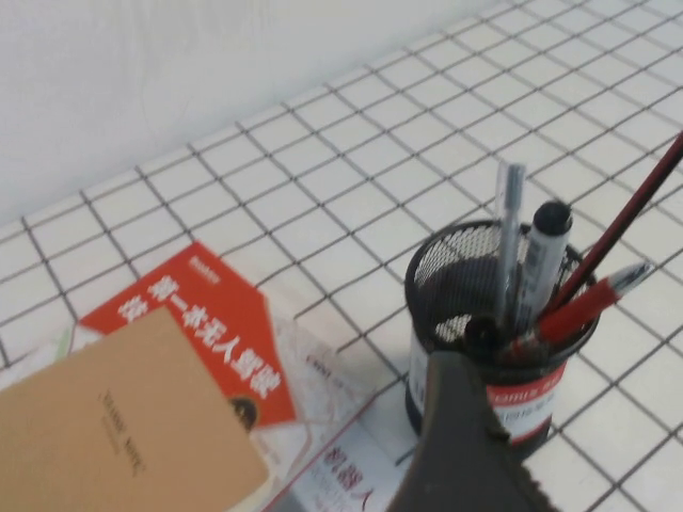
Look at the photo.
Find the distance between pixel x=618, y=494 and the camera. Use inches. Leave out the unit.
13.6
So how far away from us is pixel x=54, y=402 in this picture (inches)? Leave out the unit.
14.8
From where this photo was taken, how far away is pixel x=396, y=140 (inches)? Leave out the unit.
22.5
